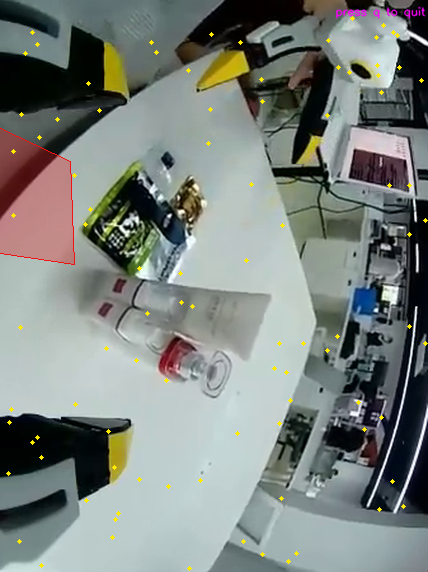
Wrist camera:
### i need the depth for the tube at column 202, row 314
Around 9.4 in.

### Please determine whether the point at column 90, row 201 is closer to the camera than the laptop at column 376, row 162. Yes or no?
Yes.

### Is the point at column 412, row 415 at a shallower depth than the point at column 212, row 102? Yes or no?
No.

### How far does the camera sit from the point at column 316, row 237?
Around 134.7 in.

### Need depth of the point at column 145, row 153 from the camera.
Around 12.3 in.

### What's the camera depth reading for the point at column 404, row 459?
Around 125.6 in.

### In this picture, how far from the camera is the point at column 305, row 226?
Around 120.7 in.

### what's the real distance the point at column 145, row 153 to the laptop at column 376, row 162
Around 25.2 in.

